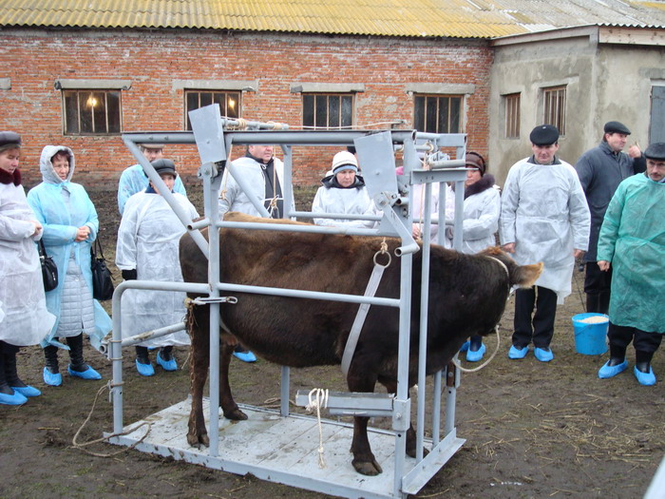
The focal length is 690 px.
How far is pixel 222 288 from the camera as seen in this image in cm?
369

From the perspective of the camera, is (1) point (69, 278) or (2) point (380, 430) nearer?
(2) point (380, 430)

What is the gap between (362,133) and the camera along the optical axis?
3.14 m

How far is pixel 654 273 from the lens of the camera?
5137mm

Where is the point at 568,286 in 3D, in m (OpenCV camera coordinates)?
(1.96, 0.31, 5.74)

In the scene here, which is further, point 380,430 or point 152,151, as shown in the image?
point 152,151

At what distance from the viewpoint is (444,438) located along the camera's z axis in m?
3.96

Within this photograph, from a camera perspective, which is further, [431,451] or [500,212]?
[500,212]

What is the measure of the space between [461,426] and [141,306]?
255 centimetres

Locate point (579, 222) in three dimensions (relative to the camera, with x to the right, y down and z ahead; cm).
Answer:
(203, -22, 570)

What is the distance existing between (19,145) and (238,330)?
2.18 m

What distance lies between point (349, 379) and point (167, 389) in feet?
6.72

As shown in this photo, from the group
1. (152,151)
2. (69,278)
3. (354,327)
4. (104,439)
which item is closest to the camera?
(354,327)

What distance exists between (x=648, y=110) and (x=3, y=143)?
36.6ft

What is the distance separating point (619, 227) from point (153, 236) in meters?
3.62

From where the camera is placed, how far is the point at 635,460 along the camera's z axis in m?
3.97

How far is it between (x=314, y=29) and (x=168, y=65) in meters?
2.95

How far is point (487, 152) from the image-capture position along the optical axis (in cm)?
1508

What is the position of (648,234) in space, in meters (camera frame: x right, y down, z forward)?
(2.37, -0.11, 5.18)

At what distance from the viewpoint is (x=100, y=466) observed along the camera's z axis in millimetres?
3863

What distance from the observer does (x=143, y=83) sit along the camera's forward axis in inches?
531

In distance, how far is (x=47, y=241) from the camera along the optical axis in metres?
5.05

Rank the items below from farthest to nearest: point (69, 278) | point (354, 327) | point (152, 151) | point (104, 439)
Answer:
point (152, 151) > point (69, 278) > point (104, 439) > point (354, 327)
